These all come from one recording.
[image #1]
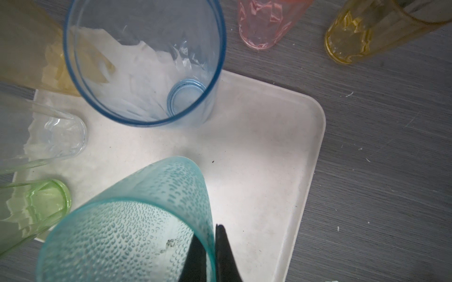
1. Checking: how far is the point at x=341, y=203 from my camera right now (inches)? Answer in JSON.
{"result_in": 8.6}
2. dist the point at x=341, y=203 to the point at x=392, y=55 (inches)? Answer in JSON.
{"result_in": 8.0}
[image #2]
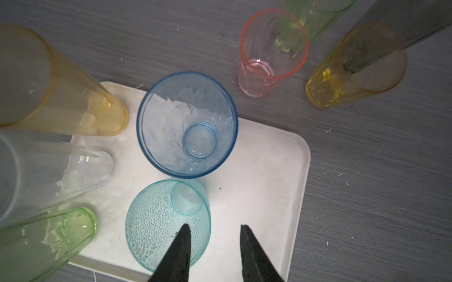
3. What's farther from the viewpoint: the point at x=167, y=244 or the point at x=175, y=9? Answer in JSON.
{"result": "point at x=175, y=9"}
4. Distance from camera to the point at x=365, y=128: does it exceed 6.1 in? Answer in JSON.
{"result": true}
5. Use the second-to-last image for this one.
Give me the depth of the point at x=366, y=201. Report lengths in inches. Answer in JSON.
{"result_in": 8.6}
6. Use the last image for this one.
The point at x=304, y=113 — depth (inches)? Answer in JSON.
{"result_in": 10.8}
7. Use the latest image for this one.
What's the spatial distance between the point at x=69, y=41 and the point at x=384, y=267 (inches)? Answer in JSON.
{"result_in": 25.0}
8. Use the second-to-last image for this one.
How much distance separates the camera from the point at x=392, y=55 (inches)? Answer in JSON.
{"result_in": 8.6}
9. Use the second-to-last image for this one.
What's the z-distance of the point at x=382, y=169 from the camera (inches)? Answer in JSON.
{"result_in": 8.6}
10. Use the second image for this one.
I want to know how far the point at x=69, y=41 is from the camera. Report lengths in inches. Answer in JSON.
{"result_in": 10.9}
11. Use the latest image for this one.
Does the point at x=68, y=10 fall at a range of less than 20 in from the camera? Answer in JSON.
{"result": true}
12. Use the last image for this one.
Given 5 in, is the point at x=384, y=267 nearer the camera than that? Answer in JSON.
{"result": false}
